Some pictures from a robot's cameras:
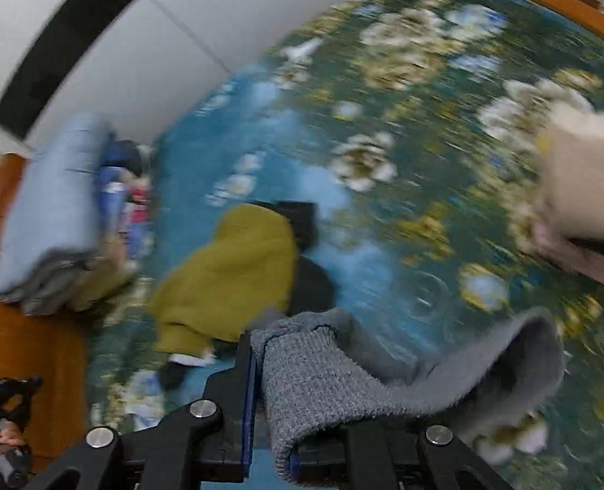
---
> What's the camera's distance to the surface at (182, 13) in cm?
62.2 cm
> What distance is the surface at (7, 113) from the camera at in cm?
63.1 cm
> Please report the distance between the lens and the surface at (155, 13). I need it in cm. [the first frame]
60.4 cm
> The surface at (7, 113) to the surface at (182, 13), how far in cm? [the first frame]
59.7 cm
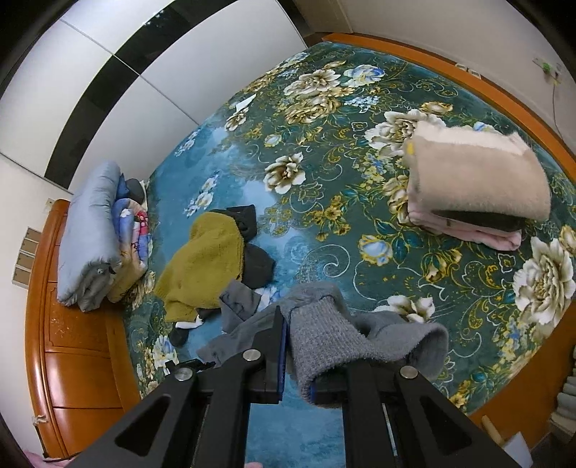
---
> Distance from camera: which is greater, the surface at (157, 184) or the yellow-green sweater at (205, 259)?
the surface at (157, 184)
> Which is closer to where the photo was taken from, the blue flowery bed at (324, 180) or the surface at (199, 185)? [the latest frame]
the blue flowery bed at (324, 180)
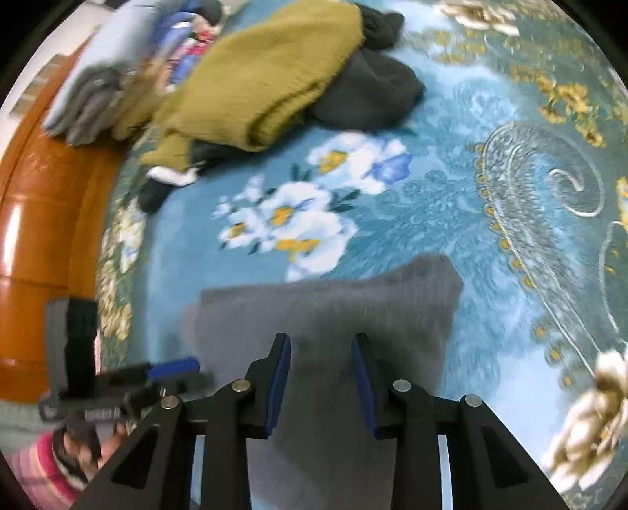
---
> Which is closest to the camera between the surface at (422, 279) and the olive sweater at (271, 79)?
the surface at (422, 279)
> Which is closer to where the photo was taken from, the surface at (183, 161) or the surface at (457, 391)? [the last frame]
the surface at (457, 391)
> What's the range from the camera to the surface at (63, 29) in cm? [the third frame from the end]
54.1 cm
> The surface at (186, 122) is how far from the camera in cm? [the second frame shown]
128.2 cm
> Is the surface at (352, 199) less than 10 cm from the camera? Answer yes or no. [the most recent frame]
no
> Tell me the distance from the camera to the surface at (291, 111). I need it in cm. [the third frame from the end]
51.1 cm
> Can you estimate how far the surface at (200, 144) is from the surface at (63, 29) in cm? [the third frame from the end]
51.9 cm
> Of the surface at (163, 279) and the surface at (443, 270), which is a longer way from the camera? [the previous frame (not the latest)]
the surface at (163, 279)
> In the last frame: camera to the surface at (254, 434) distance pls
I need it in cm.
6.3 cm
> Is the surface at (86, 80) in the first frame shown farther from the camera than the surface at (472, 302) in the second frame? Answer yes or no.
yes
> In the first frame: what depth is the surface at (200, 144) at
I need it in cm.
62.5 cm
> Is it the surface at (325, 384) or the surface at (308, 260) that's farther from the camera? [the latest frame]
the surface at (308, 260)
